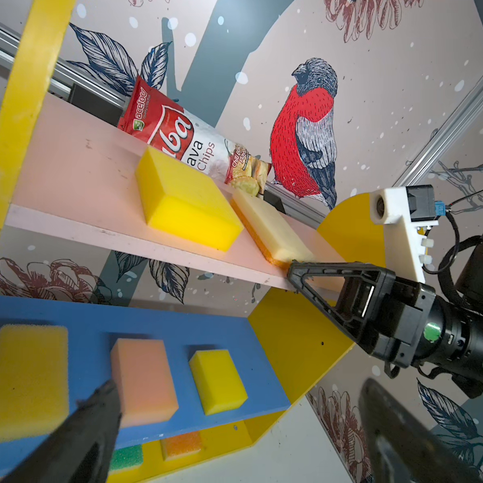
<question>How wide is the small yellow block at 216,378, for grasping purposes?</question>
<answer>Approximately 7.2 cm.</answer>
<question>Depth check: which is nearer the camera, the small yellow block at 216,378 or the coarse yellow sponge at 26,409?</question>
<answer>Pretty sure it's the coarse yellow sponge.</answer>
